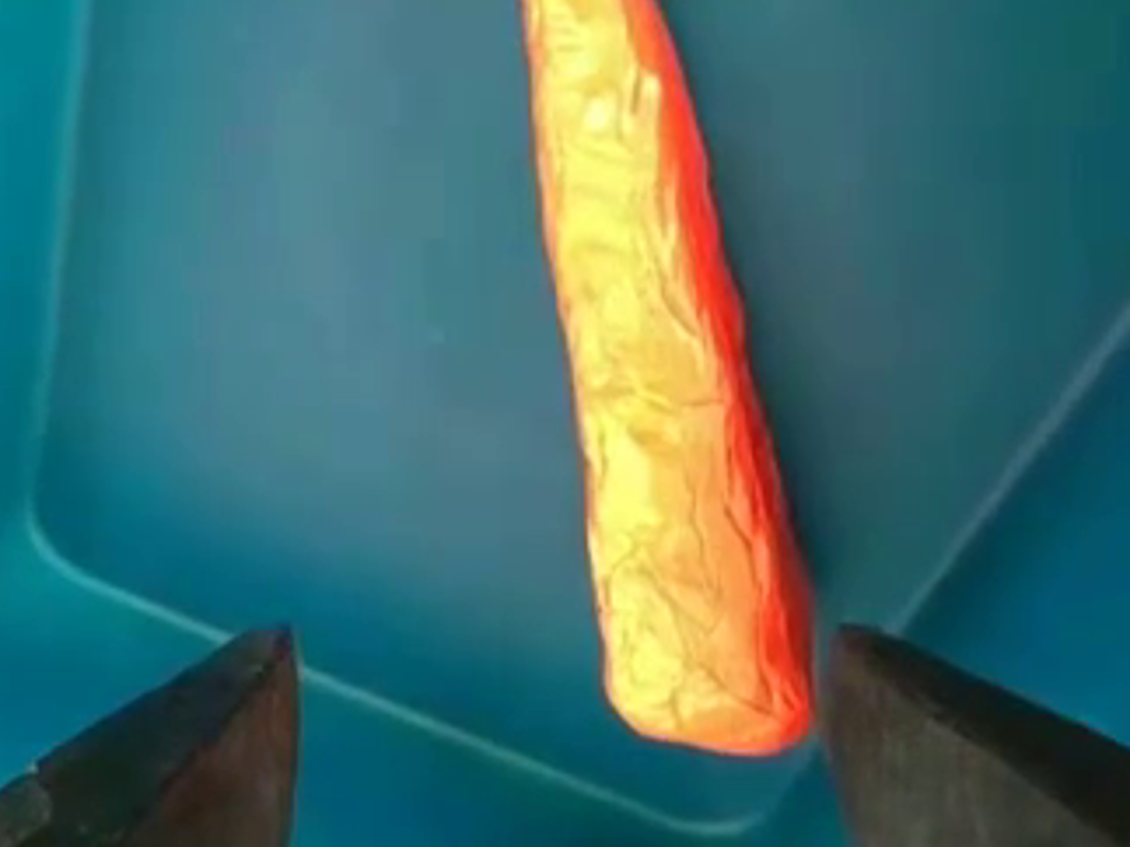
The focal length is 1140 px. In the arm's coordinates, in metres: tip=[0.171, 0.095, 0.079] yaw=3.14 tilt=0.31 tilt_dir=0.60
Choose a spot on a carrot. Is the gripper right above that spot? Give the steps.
Carrot: pixel (655, 372)
Going straight down, the gripper lands at: (640, 404)
Error right in the picture ≈ 0.001 m
Error up in the picture ≈ 0.005 m
Picture right, in the arm's axes = (cos(yaw), sin(yaw)) = (cos(3.14), sin(3.14)) = (-1.000, 0.002)
Picture up, in the arm's axes = (-sin(yaw), cos(yaw)) = (-0.002, -1.000)
Move = error right × picture right + error up × picture up = 0.001 × (-1.000, 0.002) + 0.005 × (-0.002, -1.000) = (-0.001, -0.005) m
Goal = tip + move = (0.171, 0.095) + (-0.001, -0.005) = (0.170, 0.090) m
Length of the move = √((-0.001)² + (-0.005)²) = 0.005 m
Lined up (within 0.02 m)? 0.005 < 0.02, so yes
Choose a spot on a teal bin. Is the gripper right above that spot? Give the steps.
Teal bin: pixel (204, 267)
Going straight down, the gripper lands at: (640, 404)
Error right in the picture ≈ -0.081 m
Error up in the picture ≈ 0.005 m
Picture right, in the arm's axes = (cos(yaw), sin(yaw)) = (cos(3.14), sin(3.14)) = (-1.000, 0.002)
Picture up, in the arm's axes = (-sin(yaw), cos(yaw)) = (-0.002, -1.000)
Move = error right × picture right + error up × picture up = -0.081 × (-1.000, 0.002) + 0.005 × (-0.002, -1.000) = (0.081, -0.005) m
Goal = tip + move = (0.171, 0.095) + (0.081, -0.005) = (0.252, 0.090) m
Length of the move = √(0.081² + (-0.005)²) = 0.081 m
Lined up (within 0.02 m)? 0.081 ≥ 0.02, so no
